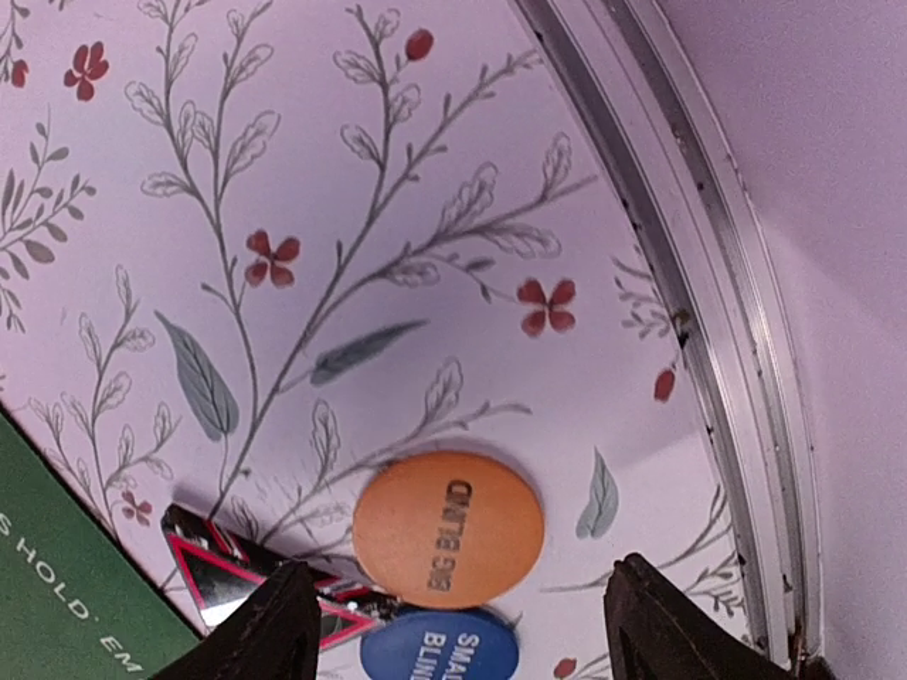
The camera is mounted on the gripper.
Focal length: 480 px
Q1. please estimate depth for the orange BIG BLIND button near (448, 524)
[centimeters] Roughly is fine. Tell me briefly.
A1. The orange BIG BLIND button near (448, 524) is at a depth of 11 cm.

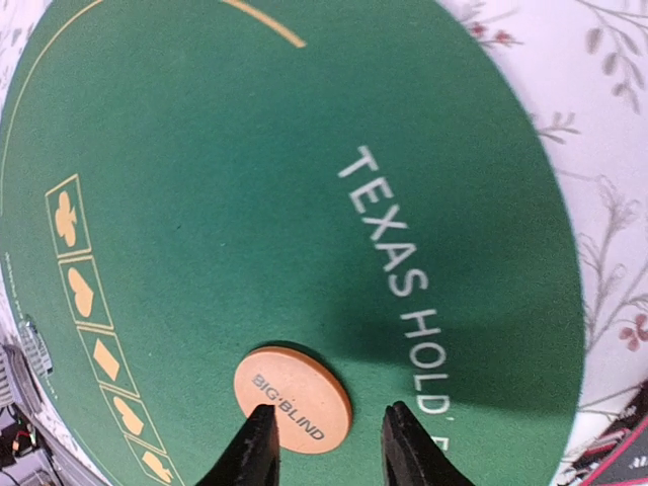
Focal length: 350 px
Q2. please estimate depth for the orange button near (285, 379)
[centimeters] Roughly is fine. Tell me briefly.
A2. The orange button near (285, 379) is at a depth of 12 cm.

